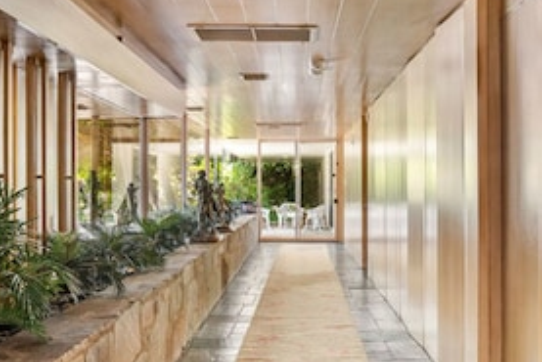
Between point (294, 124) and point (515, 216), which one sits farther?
point (294, 124)

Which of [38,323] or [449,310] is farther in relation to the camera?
[449,310]

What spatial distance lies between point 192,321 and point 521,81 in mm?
3241

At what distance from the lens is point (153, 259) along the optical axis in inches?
189

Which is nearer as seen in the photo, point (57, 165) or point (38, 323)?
point (38, 323)

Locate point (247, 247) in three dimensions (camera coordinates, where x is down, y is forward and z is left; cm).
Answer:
(107, 1049, 36)

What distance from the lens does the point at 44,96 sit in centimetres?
400

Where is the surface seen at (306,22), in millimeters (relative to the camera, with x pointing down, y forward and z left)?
(-984, 4073, -225)

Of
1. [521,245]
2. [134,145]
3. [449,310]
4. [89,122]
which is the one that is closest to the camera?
[521,245]

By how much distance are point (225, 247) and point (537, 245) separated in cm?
501

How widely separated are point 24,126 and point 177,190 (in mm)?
5184

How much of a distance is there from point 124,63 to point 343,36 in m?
1.47

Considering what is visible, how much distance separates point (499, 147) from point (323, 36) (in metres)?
1.53

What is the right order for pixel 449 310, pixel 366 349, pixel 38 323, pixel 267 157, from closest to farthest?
pixel 38 323 → pixel 449 310 → pixel 366 349 → pixel 267 157

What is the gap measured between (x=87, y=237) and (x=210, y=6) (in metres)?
1.68

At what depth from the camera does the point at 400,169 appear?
6.33 meters

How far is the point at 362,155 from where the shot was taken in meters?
9.46

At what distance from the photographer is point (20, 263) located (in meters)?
2.66

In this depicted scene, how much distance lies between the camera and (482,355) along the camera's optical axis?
3560 mm

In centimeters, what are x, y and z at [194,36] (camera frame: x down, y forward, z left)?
(-95, 436, 50)

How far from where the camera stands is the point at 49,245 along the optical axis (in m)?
3.65

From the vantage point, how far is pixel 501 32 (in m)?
3.45

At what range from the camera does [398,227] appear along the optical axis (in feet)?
20.9
